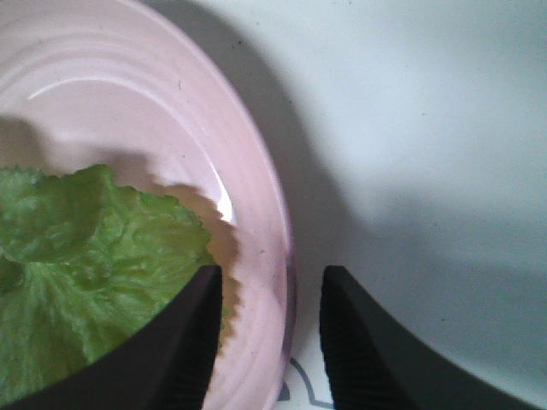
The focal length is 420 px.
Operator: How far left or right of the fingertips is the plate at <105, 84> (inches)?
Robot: Left: 2.6 inches.
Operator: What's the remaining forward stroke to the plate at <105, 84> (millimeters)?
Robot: Approx. 73 millimeters.
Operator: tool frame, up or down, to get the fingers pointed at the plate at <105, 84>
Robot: Up.
